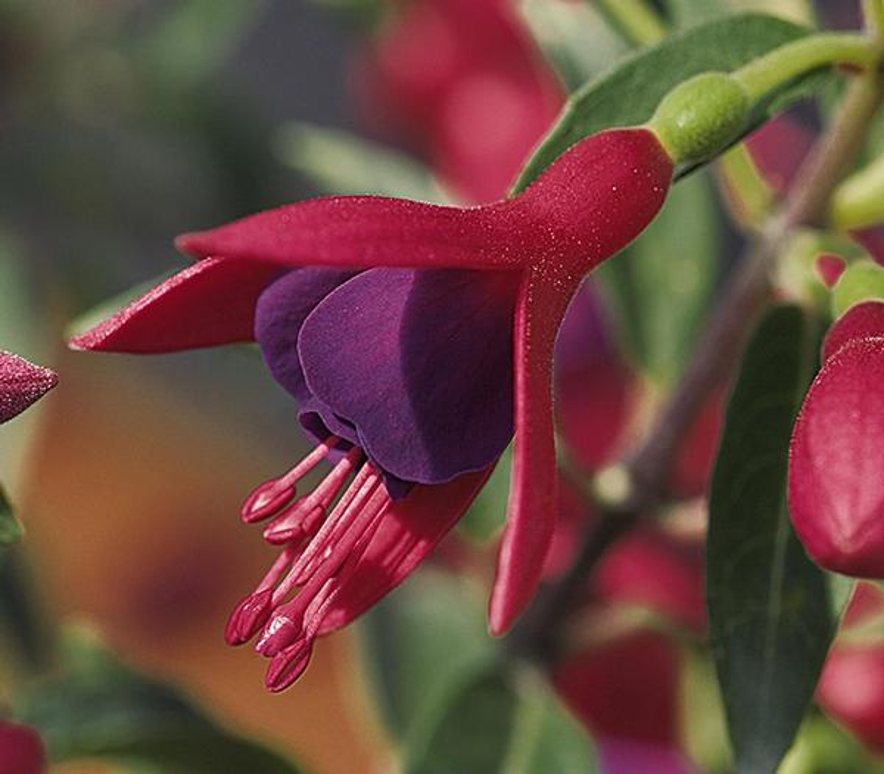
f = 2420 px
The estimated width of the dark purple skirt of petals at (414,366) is 2.0cm.
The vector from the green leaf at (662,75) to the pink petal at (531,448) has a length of 5.2cm.
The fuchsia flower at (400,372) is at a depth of 17.5cm.
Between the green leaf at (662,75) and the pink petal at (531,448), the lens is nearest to the pink petal.
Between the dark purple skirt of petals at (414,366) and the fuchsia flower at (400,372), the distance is 0.1cm.
